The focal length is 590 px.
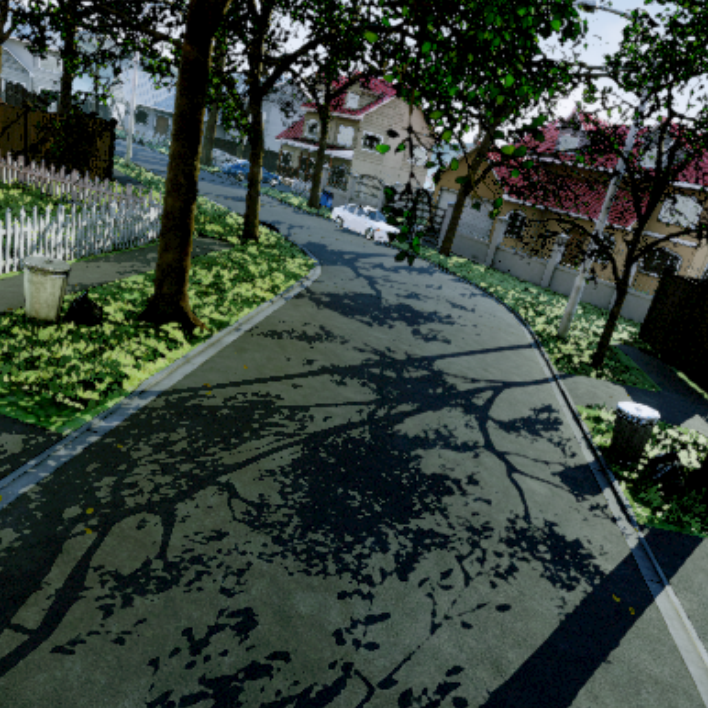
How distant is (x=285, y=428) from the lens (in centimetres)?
821

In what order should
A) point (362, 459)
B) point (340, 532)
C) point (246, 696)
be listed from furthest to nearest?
1. point (362, 459)
2. point (340, 532)
3. point (246, 696)

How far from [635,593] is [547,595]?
118 cm

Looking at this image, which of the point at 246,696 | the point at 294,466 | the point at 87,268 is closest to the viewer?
the point at 246,696

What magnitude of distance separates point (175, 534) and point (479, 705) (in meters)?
3.11

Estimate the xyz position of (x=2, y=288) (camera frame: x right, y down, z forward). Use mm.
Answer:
(-6143, -1115, 10759)

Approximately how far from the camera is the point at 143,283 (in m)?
13.1

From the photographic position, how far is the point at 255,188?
21.0m

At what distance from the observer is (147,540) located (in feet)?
18.0

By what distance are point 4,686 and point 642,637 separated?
17.9 feet

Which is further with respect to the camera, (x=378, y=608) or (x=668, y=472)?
(x=668, y=472)

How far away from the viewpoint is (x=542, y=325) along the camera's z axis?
18.6 meters

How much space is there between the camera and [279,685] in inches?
168

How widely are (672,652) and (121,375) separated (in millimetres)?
7687

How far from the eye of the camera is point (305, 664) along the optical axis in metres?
4.47

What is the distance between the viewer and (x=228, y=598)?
16.3 feet

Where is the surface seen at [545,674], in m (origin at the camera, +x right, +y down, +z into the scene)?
(1.65, 2.76, 4.85)

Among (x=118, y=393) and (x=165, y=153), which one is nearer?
(x=118, y=393)

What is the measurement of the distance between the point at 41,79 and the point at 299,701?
72443 millimetres

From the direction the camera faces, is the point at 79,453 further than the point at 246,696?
Yes

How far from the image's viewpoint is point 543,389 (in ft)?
41.3

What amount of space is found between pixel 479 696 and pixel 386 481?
123 inches

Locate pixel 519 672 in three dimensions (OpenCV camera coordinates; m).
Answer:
(1.42, 2.72, 4.82)
